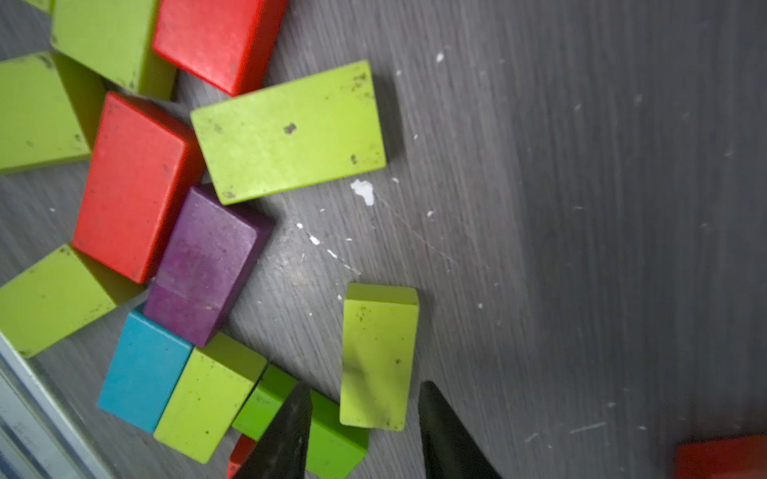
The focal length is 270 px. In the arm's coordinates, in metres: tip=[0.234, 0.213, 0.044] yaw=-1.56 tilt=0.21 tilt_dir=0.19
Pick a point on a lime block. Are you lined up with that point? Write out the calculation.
Lime block: at (378, 340)
Spot straight below the gripper: (372, 362)
Error right in the picture ≈ 0.002 m
Error up in the picture ≈ 0.010 m
Picture right, in the arm's axes = (cos(yaw), sin(yaw)) = (cos(-1.56), sin(-1.56)) = (0.011, -1.000)
Picture up, in the arm's axes = (-sin(yaw), cos(yaw)) = (1.000, 0.011)
Move = error right · picture right + error up · picture up = 0.002 · (0.011, -1.000) + 0.010 · (1.000, 0.011) = (0.010, -0.002) m
New position = tip + move = (0.234, 0.213) + (0.010, -0.002) = (0.244, 0.211) m
Distance to move = √(0.010² + (-0.002)²) = 0.010 m
Lined up (within 0.02 m)? 0.010 < 0.02, so yes
